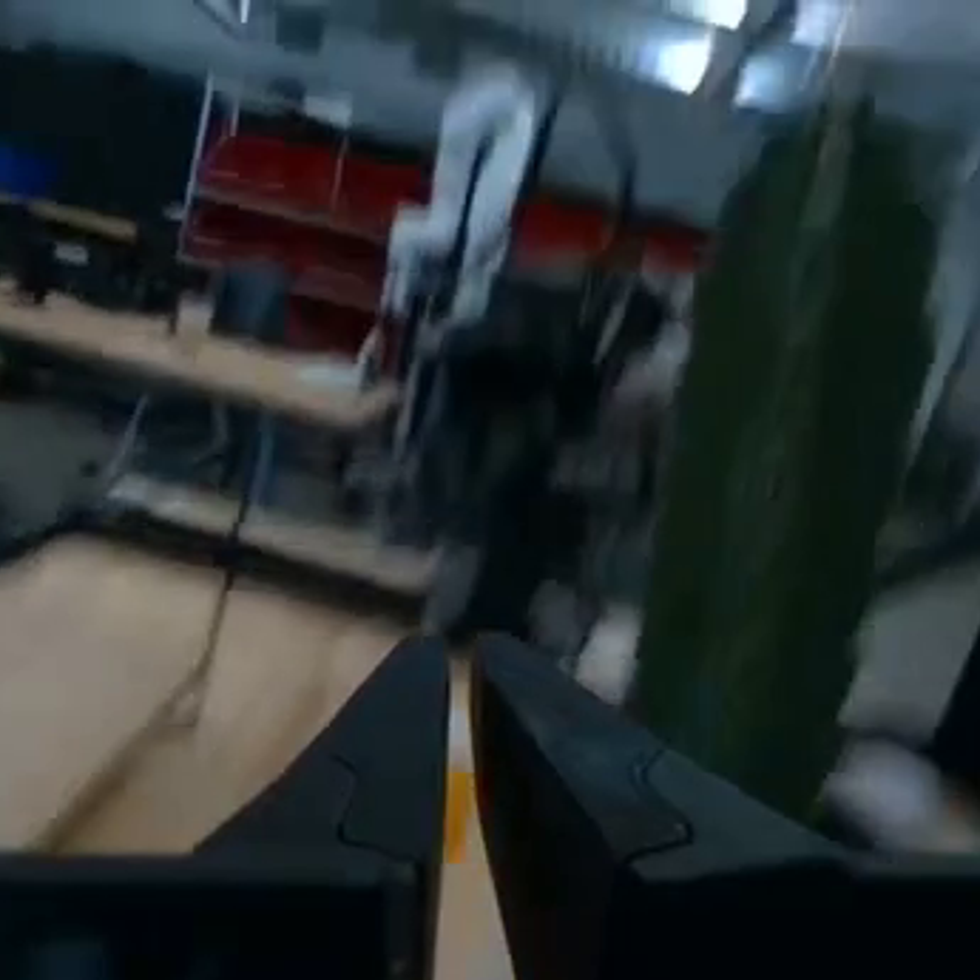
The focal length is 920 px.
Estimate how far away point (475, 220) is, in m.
2.364
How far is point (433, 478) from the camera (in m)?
0.575
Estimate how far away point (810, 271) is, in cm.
24.4
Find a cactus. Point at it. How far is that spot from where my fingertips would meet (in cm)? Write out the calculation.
Where the fingertips would meet: at (466, 681), depth ≈ 11.0 cm
Cactus: at (813, 342), depth ≈ 24.5 cm
Ahead = object depth - fingertip depth = 24.5 - 11.0 = 13.5 cm
Right of the fingertips ≈ 10.6 cm
Down from the fingertips ≈ -6.7 cm
Distance = √(ahead² + right² + down²) = √(13.5² + 10.6² + (-6.7)²) = 18.4 cm
